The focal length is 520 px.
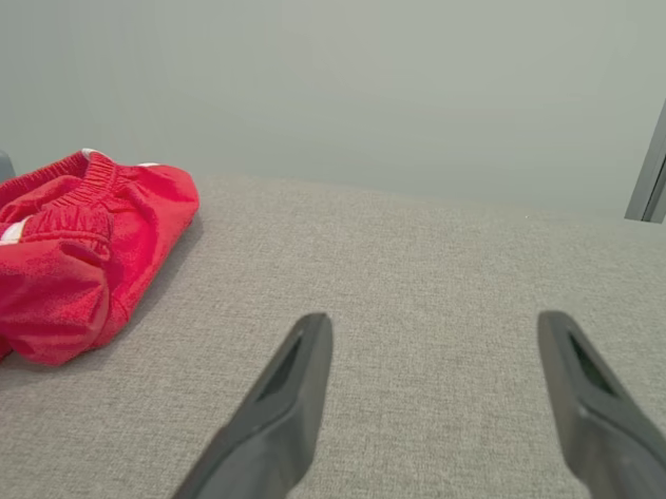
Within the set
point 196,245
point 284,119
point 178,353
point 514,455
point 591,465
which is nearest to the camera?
point 591,465

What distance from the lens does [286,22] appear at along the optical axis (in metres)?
0.698

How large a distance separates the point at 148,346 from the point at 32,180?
0.650 feet

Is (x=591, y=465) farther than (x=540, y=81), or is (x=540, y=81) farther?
(x=540, y=81)

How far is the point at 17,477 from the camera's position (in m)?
0.224

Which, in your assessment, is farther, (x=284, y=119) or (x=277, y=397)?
(x=284, y=119)

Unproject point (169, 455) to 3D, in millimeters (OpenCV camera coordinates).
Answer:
(-64, 83, 227)

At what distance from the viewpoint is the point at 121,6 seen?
733 mm

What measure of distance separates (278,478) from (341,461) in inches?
5.88

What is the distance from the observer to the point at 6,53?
0.797 m

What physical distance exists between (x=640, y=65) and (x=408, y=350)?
0.583 m

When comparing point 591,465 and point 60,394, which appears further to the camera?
point 60,394

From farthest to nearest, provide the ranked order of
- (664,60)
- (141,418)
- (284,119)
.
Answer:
(284,119)
(664,60)
(141,418)

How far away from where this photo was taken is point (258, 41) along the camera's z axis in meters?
0.719

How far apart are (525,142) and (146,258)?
1.832 feet

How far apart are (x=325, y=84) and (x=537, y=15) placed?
0.291m

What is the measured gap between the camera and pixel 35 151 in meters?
0.870

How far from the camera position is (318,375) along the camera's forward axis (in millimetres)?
94

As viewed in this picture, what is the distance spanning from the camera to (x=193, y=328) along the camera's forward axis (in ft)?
0.969

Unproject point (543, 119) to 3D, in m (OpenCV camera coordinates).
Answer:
(0.286, -0.181, 0.687)

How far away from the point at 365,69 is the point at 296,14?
0.353ft

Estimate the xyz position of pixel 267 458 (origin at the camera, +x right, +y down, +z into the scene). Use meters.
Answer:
(-0.009, 0.029, 0.077)

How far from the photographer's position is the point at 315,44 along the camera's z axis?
705 millimetres
